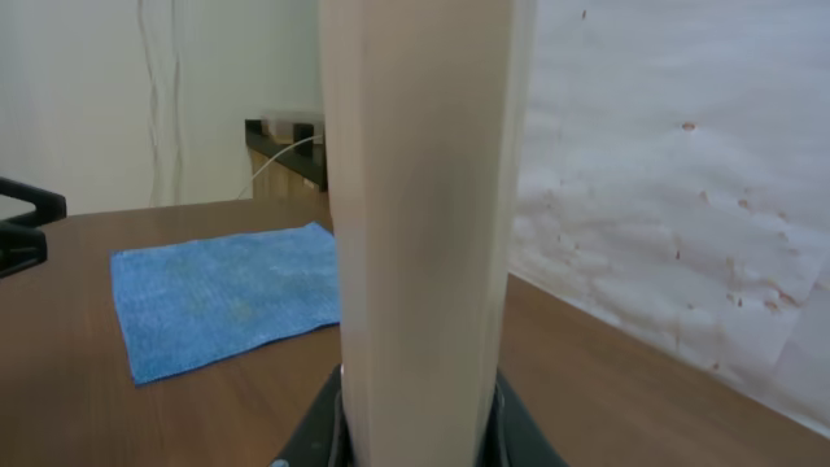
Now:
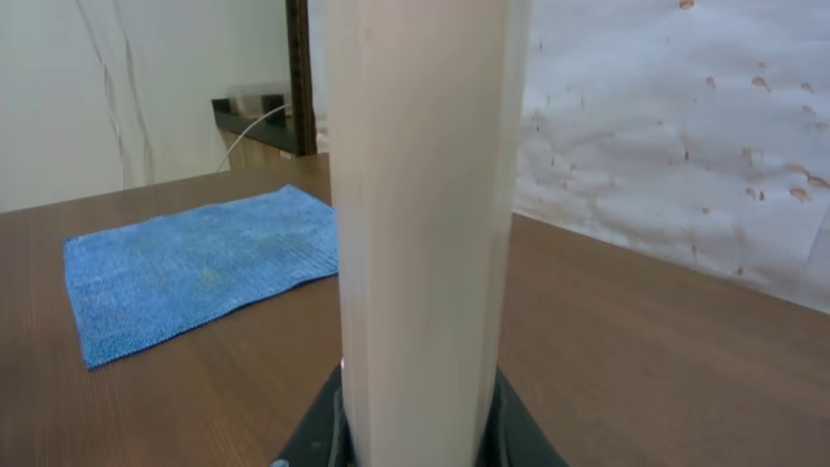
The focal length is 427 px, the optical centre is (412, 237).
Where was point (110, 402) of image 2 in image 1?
[155, 420]
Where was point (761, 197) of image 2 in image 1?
[740, 304]
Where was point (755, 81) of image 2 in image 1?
[740, 202]
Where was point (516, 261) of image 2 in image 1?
[516, 328]
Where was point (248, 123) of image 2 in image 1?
[278, 149]
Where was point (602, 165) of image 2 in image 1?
[603, 249]
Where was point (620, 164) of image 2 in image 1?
[619, 251]
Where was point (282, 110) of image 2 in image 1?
[310, 141]
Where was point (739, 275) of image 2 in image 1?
[715, 370]
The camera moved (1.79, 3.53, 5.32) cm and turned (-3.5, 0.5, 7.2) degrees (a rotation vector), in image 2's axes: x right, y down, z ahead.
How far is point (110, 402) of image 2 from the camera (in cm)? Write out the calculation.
In image 1: (155, 420)
Lens distortion: small
With the camera's turn undone = (155, 420) rotated by (3.5, -0.5, -7.2) degrees = (180, 421)
Shift in x = 180 - 110 = 70 px
Pixels from centre = 180 - 412 = -232 px
Depth = (focal length * move right - pixels from centre * move ahead) / shift = (427 * 1.79 - (-232) * 5.32) / 70 = (764.33 - (-1234.24)) / 70 = 1998.57 / 70 = 28.6 cm
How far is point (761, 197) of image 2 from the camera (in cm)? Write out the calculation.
In image 1: (740, 304)
Lens distortion: small
With the camera's turn undone = (740, 304) rotated by (3.5, -0.5, -7.2) degrees = (737, 236)
Shift in y = 236 - 197 = 39 px
Pixels from centre = 236 - 237 = -1 px
Depth = (focal length * move down - pixels from centre * move ahead) / shift = (427 * 3.53 - (-1) * 5.32) / 39 = (1507.31 - (-5.32)) / 39 = 1512.63 / 39 = 38.8 cm
